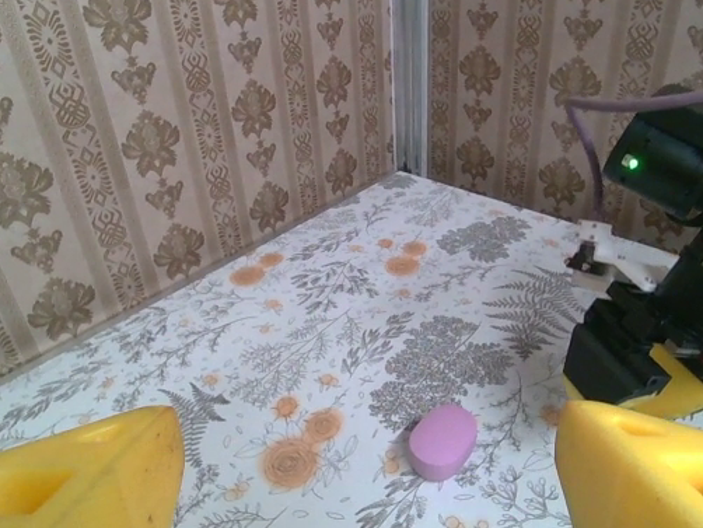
The maximum extent of the pink case at (444, 437) is roughly 2 inches.
The camera is separated from the pink case at (444, 437) by 16 inches.
